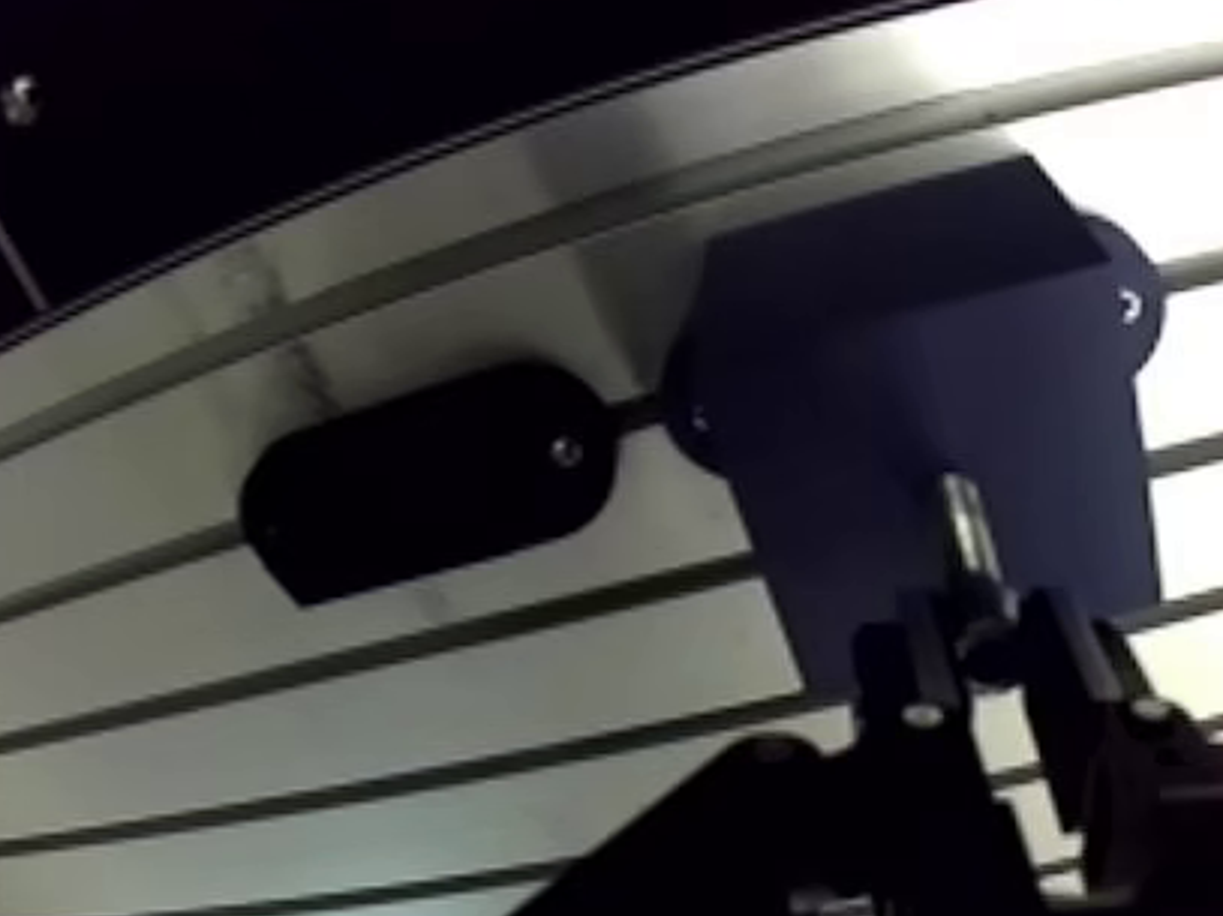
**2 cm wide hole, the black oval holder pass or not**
Nope

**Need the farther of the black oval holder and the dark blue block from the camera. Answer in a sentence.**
The black oval holder is the more distant one.

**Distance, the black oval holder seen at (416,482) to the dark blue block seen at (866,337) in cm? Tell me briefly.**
Straight line: 13.3 cm.

